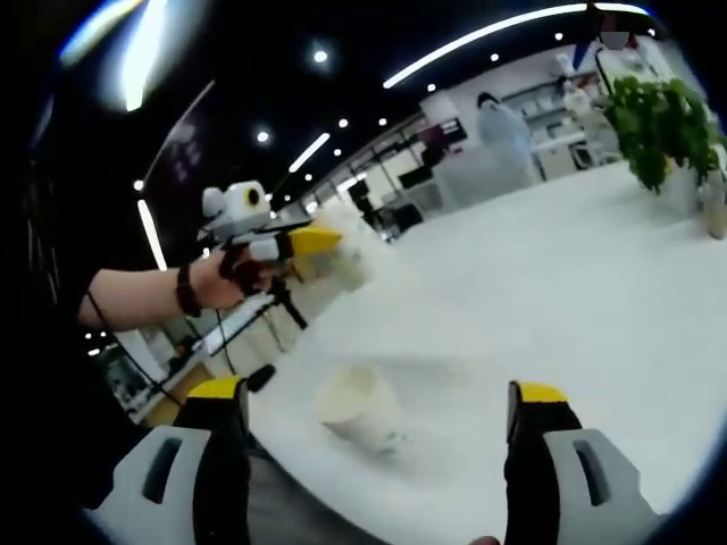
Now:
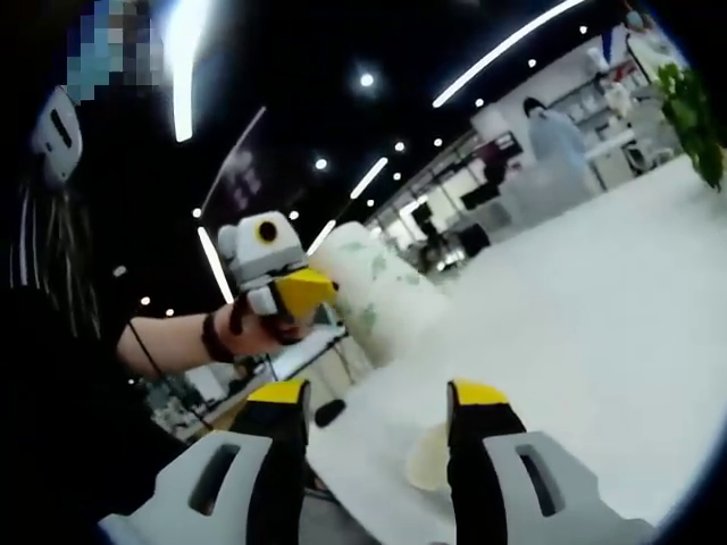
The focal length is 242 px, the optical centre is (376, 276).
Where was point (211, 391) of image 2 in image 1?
[153, 371]
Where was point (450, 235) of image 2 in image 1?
[385, 212]
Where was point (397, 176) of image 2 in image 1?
[337, 152]
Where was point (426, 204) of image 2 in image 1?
[364, 182]
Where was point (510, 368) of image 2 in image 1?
[422, 331]
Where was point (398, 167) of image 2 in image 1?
[339, 143]
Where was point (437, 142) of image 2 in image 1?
[382, 121]
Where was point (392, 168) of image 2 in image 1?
[333, 144]
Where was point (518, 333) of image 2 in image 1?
[433, 301]
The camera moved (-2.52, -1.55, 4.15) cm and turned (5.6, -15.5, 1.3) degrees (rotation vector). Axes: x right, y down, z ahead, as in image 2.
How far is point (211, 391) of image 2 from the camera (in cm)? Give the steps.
Match in image 1: (153, 371)
Lens distortion: too large to triangulate
Depth by eye ≈ 417.1 cm
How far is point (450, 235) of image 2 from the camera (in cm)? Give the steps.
Match in image 1: (385, 212)
Lens distortion: small
Corrected for the turn = (385, 212) rotated by (-5.6, 15.5, -1.3) degrees = (451, 234)
Parallax in x = 451 − 450 = 1 px, too small to triangulate
Depth by eye ≈ 514.8 cm
